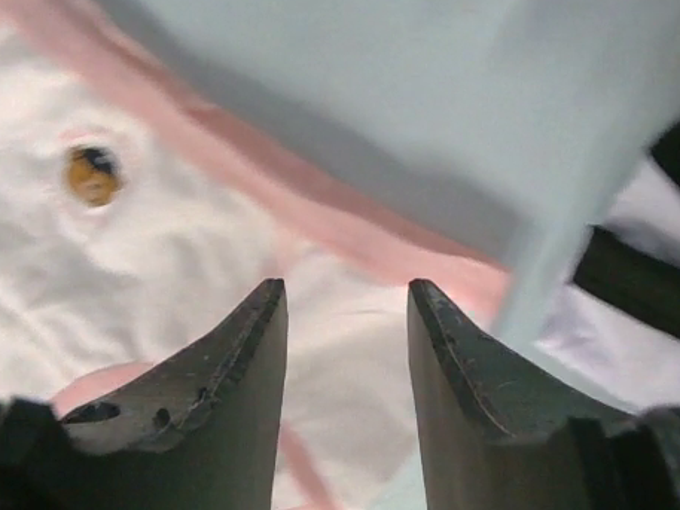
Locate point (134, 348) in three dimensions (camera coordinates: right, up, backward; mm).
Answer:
(-79, -36, -251)

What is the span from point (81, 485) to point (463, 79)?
17.4 centimetres

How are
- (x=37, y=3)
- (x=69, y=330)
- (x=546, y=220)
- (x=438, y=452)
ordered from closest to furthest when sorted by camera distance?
(x=438, y=452)
(x=546, y=220)
(x=37, y=3)
(x=69, y=330)

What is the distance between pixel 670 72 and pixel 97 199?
7.80 inches

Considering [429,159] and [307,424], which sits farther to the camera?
[307,424]

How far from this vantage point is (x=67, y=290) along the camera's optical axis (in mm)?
254

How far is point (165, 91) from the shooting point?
8.73 inches

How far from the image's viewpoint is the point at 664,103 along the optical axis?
0.592 ft

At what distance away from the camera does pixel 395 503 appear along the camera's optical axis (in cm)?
23.7

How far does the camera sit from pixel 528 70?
0.188 metres

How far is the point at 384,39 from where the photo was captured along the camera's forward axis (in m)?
0.198

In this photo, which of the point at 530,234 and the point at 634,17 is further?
the point at 530,234

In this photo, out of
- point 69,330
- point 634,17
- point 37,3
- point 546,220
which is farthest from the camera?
point 69,330

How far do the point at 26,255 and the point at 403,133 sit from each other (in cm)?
16.0

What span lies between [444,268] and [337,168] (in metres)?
0.048

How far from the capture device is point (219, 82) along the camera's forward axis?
0.216 meters

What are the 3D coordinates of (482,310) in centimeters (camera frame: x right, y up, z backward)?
(4.7, -1.8, -21.1)

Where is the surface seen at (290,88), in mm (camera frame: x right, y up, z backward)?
(-16, 55, -210)

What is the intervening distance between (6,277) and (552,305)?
211 mm

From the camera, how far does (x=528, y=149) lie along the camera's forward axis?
194 millimetres

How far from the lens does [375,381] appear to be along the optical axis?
0.227 meters

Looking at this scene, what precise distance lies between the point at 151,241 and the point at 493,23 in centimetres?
14.2
